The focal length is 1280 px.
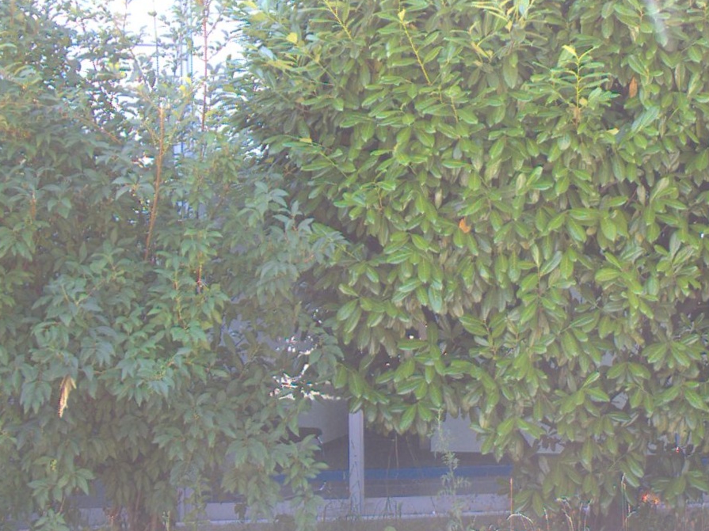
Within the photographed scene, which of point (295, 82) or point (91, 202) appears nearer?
point (91, 202)

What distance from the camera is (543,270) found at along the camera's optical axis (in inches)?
199

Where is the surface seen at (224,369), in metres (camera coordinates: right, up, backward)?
(-0.53, -0.41, -5.38)

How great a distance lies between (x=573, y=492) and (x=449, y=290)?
1127mm

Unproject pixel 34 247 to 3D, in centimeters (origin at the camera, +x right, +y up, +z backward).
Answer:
(-126, 7, -530)

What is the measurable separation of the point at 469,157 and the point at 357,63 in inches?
22.9

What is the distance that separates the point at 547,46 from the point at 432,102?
0.55 metres

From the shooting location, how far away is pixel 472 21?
5.16 meters

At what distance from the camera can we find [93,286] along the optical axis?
16.6 feet

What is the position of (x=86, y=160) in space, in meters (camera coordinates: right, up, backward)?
(-1.03, 0.39, -5.15)

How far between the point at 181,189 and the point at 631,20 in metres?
1.82

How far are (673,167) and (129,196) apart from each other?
216cm

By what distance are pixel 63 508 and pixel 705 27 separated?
3.38 m

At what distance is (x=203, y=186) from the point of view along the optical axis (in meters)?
5.44

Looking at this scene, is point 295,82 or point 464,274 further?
point 295,82

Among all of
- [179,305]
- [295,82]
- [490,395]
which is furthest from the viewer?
[295,82]

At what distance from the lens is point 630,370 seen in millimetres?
5296

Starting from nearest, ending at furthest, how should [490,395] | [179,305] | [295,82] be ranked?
[179,305] → [490,395] → [295,82]

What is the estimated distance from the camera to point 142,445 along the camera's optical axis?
17.5ft

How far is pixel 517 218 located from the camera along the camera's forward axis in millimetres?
4896

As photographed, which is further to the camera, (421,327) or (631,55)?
(421,327)

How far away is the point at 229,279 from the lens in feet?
17.3

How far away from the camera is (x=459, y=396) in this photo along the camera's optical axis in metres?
5.38
